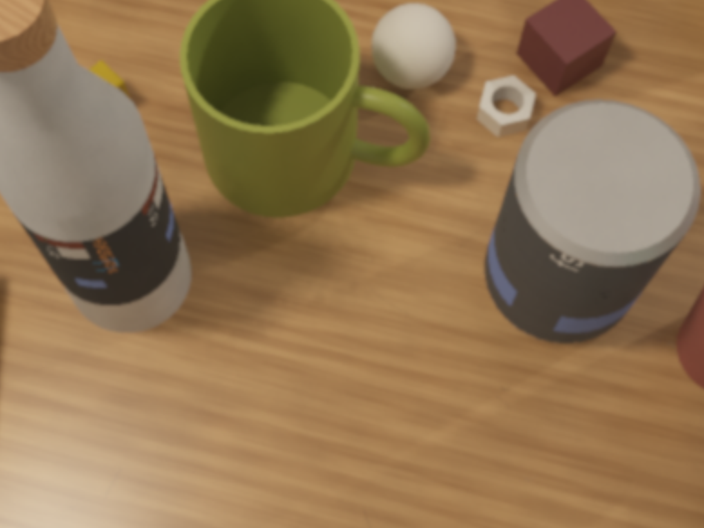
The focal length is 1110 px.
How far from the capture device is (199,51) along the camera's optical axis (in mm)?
508

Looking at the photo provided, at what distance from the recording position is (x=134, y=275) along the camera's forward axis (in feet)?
1.542

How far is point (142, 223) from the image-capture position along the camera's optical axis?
43.8cm

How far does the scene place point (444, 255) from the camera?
54.7cm

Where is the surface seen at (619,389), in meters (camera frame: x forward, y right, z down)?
(0.523, 0.126, 0.059)

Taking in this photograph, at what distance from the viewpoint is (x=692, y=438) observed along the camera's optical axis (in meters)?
0.515

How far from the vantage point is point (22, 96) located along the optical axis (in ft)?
1.150

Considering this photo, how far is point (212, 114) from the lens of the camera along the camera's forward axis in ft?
1.552

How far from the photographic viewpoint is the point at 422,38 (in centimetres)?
54.5

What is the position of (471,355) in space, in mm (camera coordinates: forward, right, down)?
(529, 57, 44)

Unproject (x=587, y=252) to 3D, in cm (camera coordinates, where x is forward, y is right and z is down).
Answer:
(43.1, 9.1, -0.5)

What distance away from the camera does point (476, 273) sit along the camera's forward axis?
1.784ft
